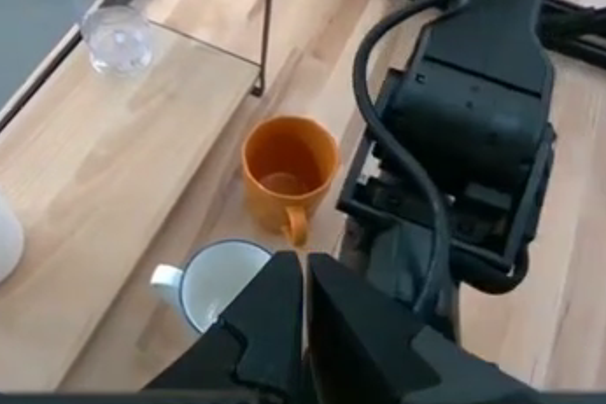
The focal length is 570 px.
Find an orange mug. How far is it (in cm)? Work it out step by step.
Position in the image: (291, 153)
Opposite edges: (260, 225), (306, 119)
Size in the image = √((306 − 260)² + (225 − 119)²) = 116 px
Actual size ≈ 11.3 cm
Distance = focal length × actual size / size in the image = 570 × 11.3 / 116 = 55.5 cm
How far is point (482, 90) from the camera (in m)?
0.242
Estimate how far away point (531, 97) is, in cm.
24.2
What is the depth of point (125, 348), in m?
0.519
